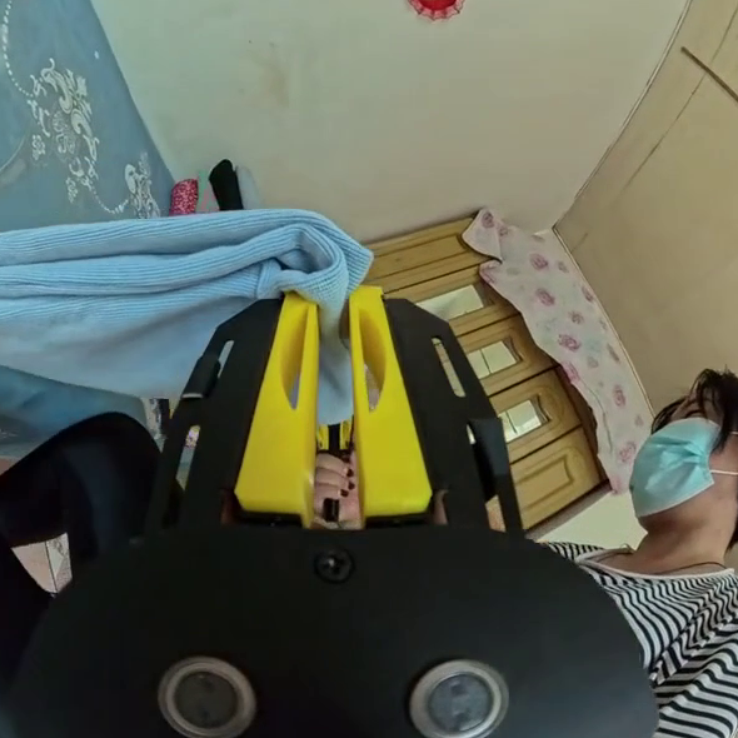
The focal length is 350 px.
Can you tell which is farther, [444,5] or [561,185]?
[561,185]

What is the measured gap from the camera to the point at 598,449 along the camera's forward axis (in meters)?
1.917

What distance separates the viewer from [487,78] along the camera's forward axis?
1.206m

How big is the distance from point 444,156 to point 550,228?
79.67 inches

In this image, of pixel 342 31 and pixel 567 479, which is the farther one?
pixel 567 479

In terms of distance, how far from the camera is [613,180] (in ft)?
7.192

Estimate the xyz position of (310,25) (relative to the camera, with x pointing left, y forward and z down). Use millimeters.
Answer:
(168, 785, -1135)

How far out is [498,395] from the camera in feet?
6.769

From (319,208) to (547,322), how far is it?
5.107 ft

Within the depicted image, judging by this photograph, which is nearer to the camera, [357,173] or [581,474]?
[357,173]

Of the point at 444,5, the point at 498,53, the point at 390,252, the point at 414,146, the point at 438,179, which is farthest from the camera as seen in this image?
the point at 390,252

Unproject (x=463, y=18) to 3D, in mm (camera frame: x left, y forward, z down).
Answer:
(-425, 882, -1318)

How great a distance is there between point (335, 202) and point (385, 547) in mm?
1948

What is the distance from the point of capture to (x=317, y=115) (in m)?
1.173

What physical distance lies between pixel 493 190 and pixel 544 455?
1.763 m

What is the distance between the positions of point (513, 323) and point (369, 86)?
1.635m

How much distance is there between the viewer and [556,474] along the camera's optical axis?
1.964m

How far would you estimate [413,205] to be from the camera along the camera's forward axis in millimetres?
2025

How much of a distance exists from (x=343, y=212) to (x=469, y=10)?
1249mm

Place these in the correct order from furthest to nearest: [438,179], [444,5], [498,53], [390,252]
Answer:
[390,252], [438,179], [498,53], [444,5]

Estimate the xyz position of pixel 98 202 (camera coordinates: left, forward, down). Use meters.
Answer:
(0.617, 0.578, -0.354)

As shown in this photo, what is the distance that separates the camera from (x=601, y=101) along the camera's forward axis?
4.965ft

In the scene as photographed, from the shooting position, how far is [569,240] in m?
2.954
